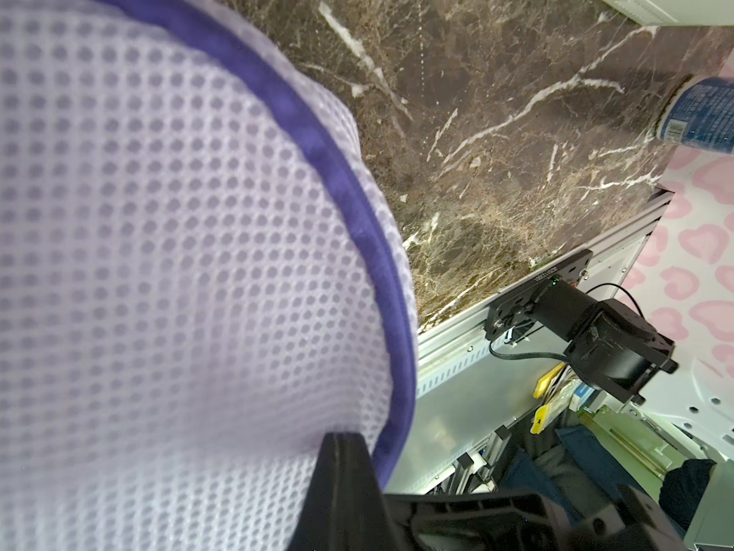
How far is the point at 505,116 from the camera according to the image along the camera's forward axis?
254mm

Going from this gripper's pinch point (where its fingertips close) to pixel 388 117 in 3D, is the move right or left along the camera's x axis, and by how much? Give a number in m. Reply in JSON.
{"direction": "right", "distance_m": 0.021}

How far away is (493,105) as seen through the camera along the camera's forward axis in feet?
0.794

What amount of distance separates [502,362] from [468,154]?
40.3 centimetres

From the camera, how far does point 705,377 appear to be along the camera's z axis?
34.4 centimetres

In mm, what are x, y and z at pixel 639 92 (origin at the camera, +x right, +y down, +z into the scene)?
(279, -176, 342)

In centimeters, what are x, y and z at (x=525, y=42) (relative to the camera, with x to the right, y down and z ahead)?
(11.0, -15.4, 22.7)

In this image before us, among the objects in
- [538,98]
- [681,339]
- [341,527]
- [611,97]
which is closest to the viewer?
[341,527]

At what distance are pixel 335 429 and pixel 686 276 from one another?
2.523 feet

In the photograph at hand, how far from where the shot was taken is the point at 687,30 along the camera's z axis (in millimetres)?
330

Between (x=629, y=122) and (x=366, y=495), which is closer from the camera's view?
(x=366, y=495)

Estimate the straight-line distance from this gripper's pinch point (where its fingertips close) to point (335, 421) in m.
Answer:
0.011

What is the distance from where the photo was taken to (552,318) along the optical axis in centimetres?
44.0

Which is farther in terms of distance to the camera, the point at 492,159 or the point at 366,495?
the point at 492,159

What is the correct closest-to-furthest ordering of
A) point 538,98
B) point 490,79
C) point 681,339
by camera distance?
point 490,79
point 538,98
point 681,339

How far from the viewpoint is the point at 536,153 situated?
0.300m

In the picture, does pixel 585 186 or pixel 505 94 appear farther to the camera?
pixel 585 186

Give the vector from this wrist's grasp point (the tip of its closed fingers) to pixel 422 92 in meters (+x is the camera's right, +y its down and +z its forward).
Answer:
(0.043, -0.160, 0.107)

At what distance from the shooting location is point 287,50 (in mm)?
149

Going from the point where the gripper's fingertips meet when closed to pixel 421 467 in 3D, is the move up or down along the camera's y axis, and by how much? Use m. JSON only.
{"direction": "down", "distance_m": 0.313}

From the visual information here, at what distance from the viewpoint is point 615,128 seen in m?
0.353

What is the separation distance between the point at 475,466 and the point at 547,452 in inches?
16.72

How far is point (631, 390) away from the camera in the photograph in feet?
1.216

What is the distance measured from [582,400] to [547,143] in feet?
2.515

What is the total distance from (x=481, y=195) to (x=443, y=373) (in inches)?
9.84

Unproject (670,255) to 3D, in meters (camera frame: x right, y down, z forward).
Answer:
(0.553, -0.034, 0.611)

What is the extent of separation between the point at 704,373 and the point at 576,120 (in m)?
0.277
